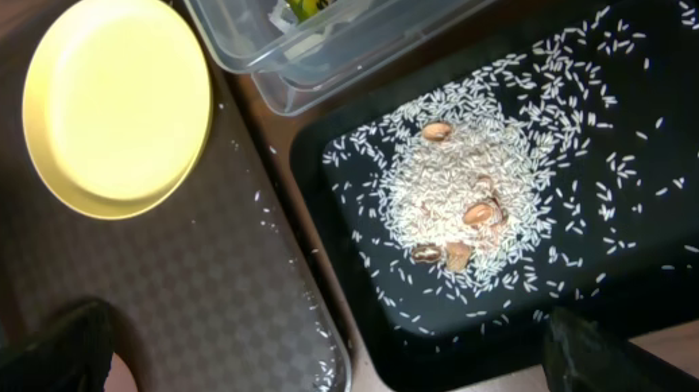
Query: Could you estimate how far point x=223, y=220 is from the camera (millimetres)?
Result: Roughly 339 mm.
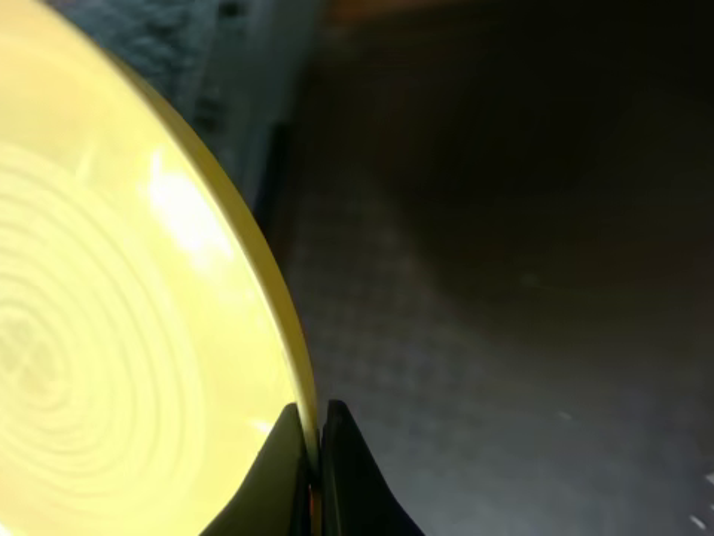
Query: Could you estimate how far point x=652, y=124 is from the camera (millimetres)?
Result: Roughly 247 mm.
